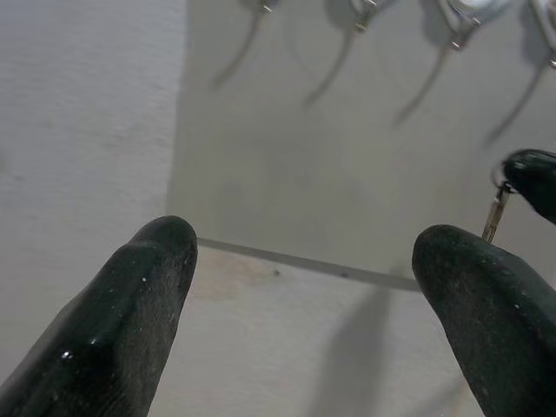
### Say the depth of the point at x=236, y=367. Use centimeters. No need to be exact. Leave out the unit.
31

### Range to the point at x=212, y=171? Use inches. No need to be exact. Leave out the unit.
10

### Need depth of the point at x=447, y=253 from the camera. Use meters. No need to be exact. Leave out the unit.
0.09

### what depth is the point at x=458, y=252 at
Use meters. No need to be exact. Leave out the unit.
0.08

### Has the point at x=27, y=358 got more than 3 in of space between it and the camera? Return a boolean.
False

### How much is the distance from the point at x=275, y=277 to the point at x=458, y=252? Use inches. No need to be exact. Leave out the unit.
8

